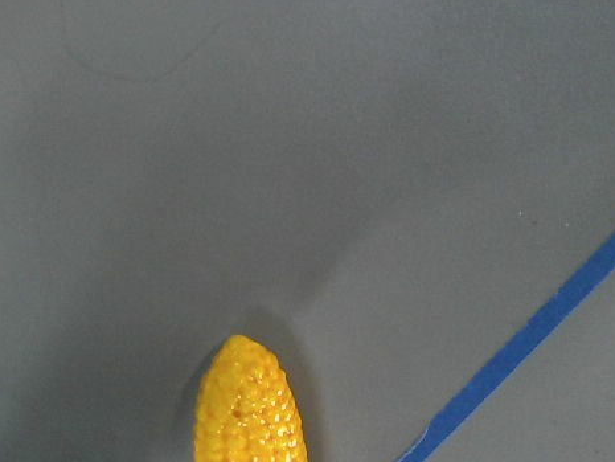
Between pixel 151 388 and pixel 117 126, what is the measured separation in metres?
0.104

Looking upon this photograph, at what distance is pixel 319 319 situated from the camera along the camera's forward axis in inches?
9.43

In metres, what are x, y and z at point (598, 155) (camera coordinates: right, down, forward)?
(0.108, -0.028, 0.229)

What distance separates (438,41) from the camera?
0.222m

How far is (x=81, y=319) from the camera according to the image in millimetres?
241

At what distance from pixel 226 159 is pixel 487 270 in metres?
0.108

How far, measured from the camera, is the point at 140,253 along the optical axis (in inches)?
9.29

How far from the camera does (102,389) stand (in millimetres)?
245

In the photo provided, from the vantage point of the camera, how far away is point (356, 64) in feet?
0.734

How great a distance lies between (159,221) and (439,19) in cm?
12.9

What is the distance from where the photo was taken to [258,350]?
220 mm

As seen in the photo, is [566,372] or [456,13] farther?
[566,372]

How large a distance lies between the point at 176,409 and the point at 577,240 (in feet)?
0.557

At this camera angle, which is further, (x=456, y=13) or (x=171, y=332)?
(x=171, y=332)

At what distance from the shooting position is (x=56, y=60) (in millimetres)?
224

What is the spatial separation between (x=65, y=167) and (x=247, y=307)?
0.088m

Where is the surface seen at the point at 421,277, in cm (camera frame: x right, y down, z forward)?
(4.4, 1.8, 23.7)

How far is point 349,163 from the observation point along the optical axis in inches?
9.05

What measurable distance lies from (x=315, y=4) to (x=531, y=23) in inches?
3.09

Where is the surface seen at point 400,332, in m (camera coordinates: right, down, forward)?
(0.036, 0.040, 0.240)
